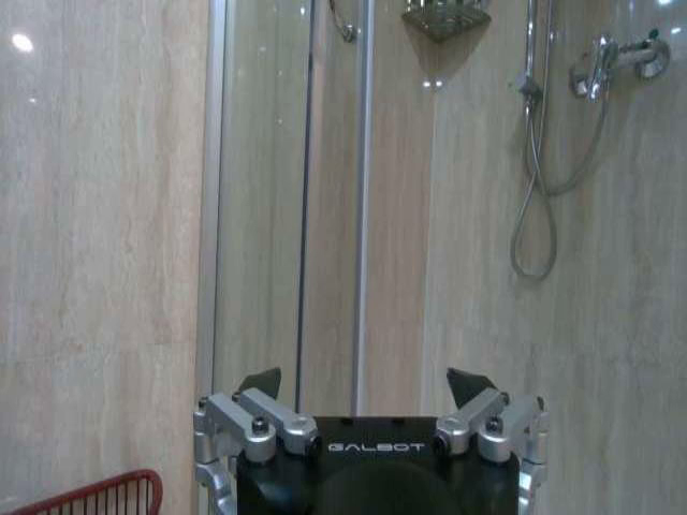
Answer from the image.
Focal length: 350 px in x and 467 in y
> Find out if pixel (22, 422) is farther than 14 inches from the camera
yep
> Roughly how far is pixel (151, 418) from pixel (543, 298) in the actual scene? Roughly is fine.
Straight line: 42 inches.
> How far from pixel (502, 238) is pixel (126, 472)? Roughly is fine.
45 inches
